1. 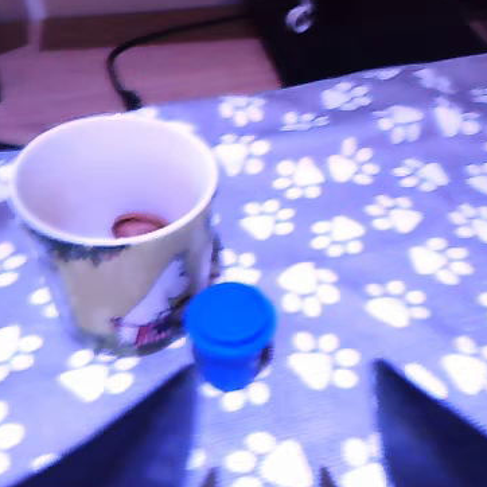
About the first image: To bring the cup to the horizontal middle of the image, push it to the right.
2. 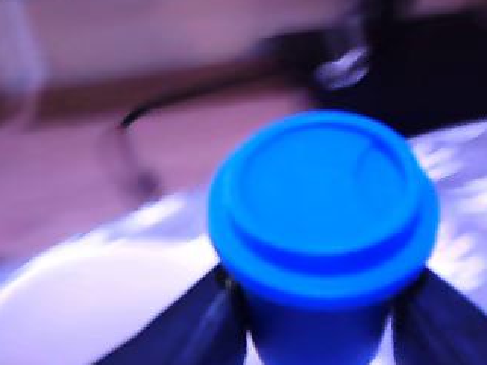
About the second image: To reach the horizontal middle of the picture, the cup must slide left.
